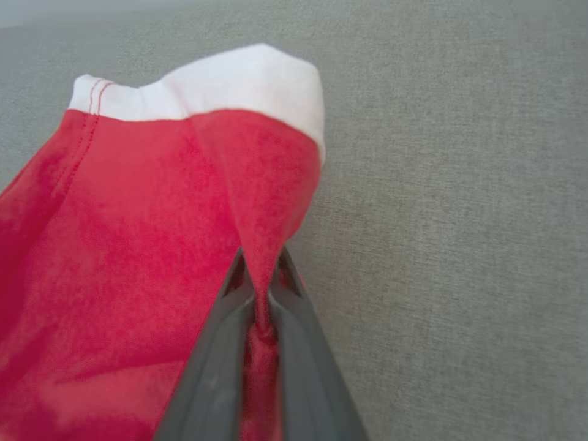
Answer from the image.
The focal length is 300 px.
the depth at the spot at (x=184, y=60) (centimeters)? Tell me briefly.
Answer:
The z-distance from the camera to the spot at (x=184, y=60) is 21 centimeters.
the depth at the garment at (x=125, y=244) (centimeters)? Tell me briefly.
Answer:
The z-distance from the camera to the garment at (x=125, y=244) is 16 centimeters.
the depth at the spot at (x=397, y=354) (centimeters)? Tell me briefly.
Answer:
The z-distance from the camera to the spot at (x=397, y=354) is 13 centimeters.
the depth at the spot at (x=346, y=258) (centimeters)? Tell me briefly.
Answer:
The z-distance from the camera to the spot at (x=346, y=258) is 15 centimeters.
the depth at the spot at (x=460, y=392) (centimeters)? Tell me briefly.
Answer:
The z-distance from the camera to the spot at (x=460, y=392) is 12 centimeters.
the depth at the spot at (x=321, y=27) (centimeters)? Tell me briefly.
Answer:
The z-distance from the camera to the spot at (x=321, y=27) is 20 centimeters.
